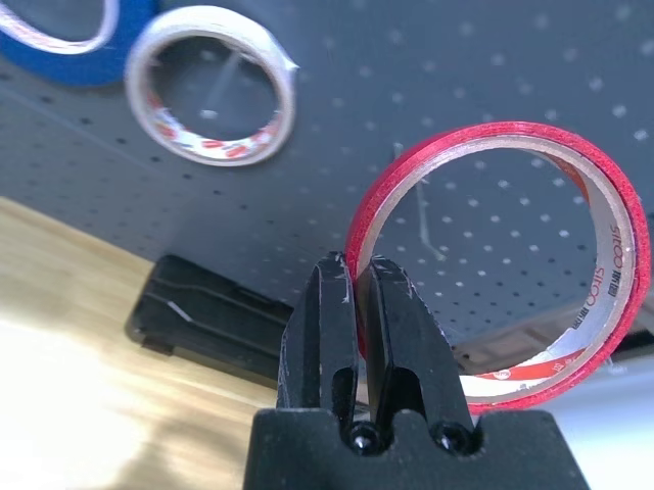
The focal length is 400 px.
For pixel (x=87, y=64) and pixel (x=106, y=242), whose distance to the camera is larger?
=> pixel (x=106, y=242)
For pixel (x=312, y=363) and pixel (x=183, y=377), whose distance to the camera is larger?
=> pixel (x=183, y=377)
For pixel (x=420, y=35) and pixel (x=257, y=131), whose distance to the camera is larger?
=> pixel (x=257, y=131)
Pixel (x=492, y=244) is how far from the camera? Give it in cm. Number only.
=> 31
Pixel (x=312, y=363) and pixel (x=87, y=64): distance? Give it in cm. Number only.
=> 22
